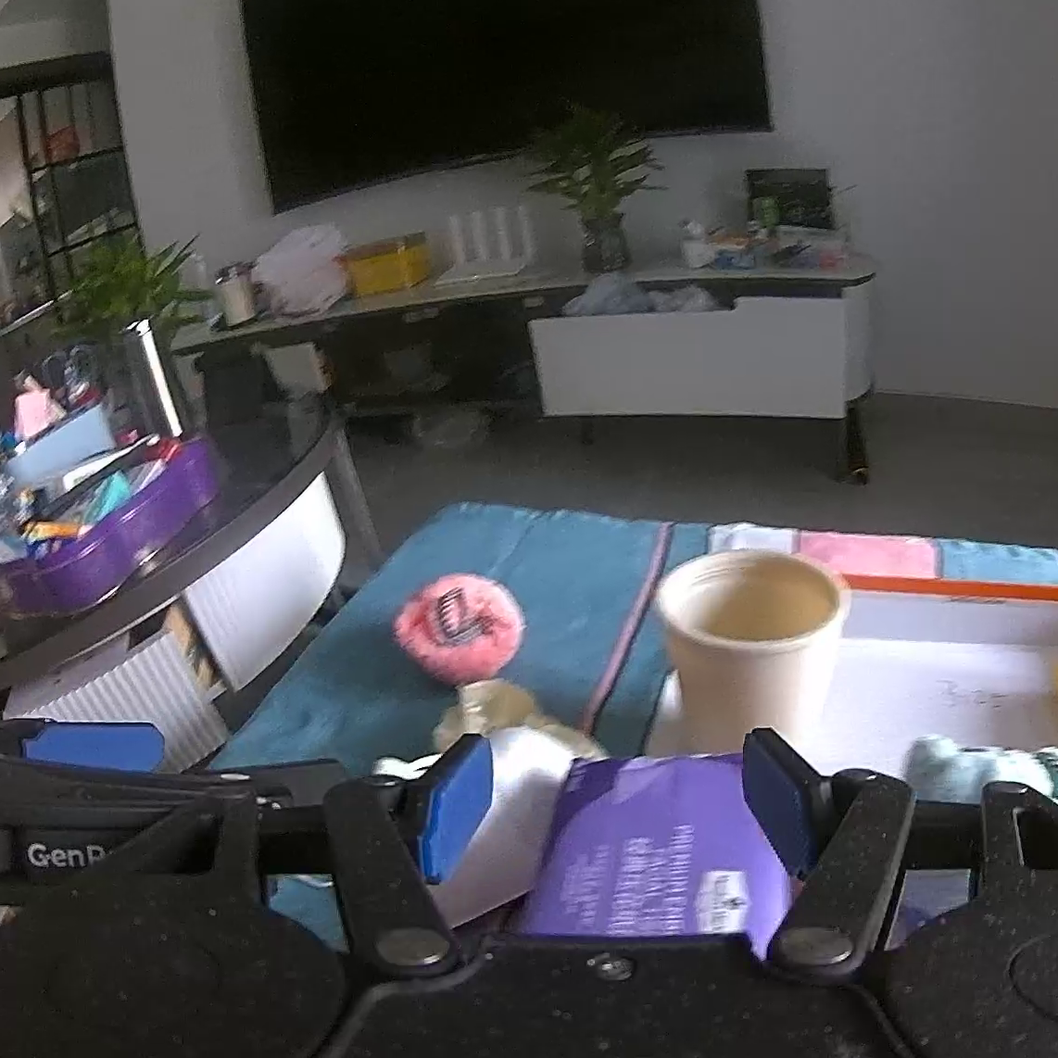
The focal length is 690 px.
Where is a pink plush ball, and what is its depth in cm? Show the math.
Pixel: (458, 627)
Endpoints: (422, 588), (503, 666)
Apparent size = √((503 − 422)² + (666 − 588)²) = 112 px
Actual size ≈ 7.3 cm
Depth = focal length × actual size ÷ apparent size = 690 × 7.3 ÷ 112 = 45.0 cm
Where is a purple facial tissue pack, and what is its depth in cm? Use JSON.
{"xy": [653, 845], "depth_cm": 24.9}
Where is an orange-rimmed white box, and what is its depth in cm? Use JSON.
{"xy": [936, 657], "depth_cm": 40.5}
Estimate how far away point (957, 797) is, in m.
0.21
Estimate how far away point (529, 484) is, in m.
1.58
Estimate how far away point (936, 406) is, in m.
1.58
